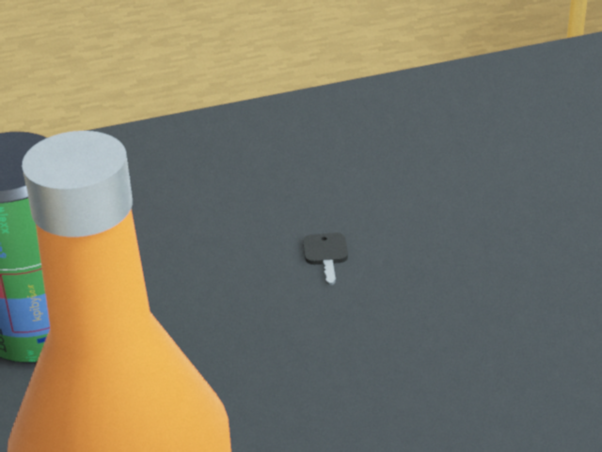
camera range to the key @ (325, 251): 81.9 cm.
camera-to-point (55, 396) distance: 41.0 cm.
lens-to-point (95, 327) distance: 39.5 cm.
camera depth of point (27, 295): 71.4 cm.
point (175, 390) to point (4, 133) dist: 34.3 cm.
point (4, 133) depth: 72.1 cm.
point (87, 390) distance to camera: 40.5 cm.
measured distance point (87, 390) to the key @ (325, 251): 42.5 cm.
